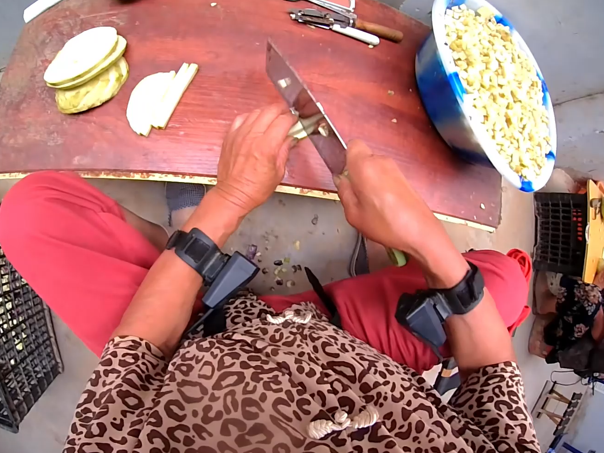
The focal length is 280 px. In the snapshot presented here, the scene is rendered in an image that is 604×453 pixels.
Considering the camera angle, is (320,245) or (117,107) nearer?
(117,107)

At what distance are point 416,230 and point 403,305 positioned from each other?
0.074 m

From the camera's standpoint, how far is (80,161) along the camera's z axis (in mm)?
285

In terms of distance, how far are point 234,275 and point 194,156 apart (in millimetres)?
159

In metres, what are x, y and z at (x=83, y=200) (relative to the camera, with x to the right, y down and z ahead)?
(-0.230, -0.035, 0.235)

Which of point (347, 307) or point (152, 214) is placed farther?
point (152, 214)

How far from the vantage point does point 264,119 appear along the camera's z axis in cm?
29.9

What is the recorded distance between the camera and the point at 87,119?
28.3 cm

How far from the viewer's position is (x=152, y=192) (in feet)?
1.877

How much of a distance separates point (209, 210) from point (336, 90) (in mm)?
252

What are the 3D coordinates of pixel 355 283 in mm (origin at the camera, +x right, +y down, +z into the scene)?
(82, 87, 423)

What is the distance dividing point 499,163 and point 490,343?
9.93 inches

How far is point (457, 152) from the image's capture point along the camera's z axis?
1.467ft

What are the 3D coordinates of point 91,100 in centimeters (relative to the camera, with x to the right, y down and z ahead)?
(-26.8, -17.4, 26.6)

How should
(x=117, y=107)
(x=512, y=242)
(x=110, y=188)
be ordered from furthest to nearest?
1. (x=512, y=242)
2. (x=110, y=188)
3. (x=117, y=107)

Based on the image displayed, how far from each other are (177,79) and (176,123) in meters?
0.062

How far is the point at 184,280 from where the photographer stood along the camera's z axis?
0.903ft

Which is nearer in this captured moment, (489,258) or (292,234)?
(489,258)

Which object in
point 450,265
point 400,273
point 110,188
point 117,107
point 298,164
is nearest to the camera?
point 450,265

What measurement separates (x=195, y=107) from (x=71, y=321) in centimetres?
30.1

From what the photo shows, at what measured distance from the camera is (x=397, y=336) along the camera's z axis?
34.9 centimetres

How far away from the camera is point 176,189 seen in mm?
545

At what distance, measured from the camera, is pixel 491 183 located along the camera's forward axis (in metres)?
0.497
